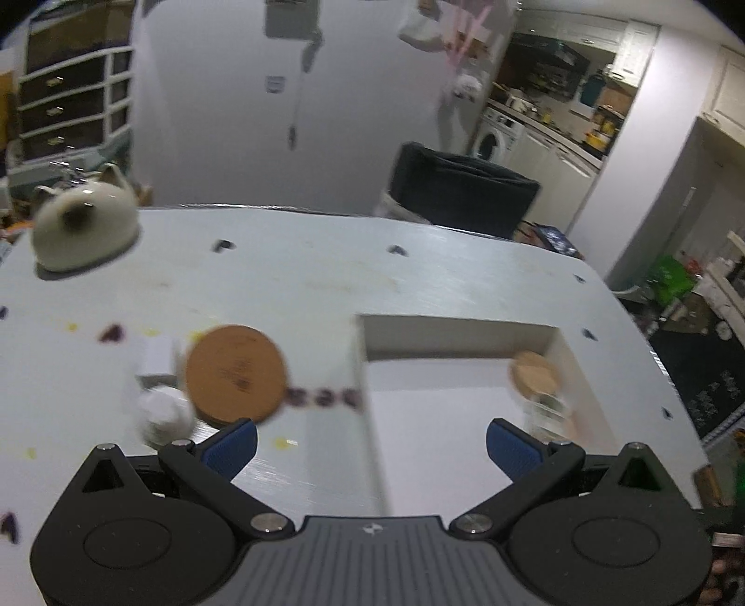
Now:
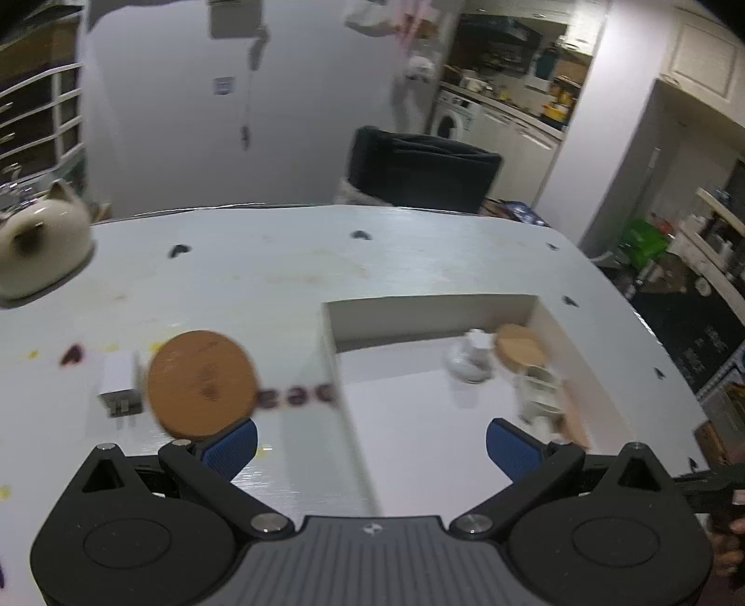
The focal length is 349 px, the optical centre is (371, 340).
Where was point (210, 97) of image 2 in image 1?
[261, 94]
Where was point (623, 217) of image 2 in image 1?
[653, 253]
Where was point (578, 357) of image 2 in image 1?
[588, 390]
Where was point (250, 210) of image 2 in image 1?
[293, 213]
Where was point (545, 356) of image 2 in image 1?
[558, 386]
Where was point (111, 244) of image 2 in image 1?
[157, 231]
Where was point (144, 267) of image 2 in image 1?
[188, 258]
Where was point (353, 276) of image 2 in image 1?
[387, 290]
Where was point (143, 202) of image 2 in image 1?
[185, 189]
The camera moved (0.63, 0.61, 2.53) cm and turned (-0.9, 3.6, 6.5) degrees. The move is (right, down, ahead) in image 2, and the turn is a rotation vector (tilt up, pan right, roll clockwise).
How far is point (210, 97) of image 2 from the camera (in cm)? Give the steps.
In image 1: (261, 94)
Lens distortion: too large to triangulate
Estimated depth ≈ 75.3 cm
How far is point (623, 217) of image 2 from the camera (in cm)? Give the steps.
In image 1: (653, 253)
Lens distortion: too large to triangulate
Estimated depth ≈ 149.1 cm
